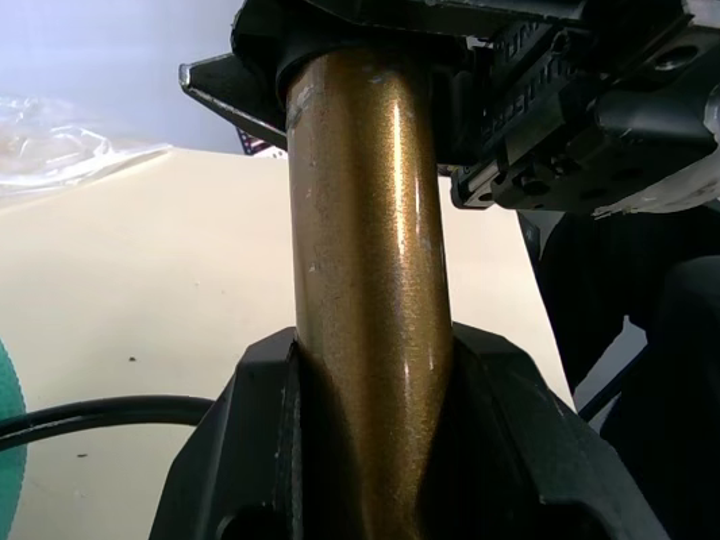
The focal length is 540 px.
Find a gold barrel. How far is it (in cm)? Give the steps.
Pixel: (370, 285)
Edges: (299, 334), (450, 327)
Size in pixels = √((450 − 299)² + (334 − 327)²) = 151 px
Actual size ≈ 2.2 cm
Depth = focal length × actual size ÷ size in pixels = 540 × 2.2 ÷ 151 = 7.9 cm
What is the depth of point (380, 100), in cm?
8.0
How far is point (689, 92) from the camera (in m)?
0.09
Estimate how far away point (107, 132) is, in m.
0.58
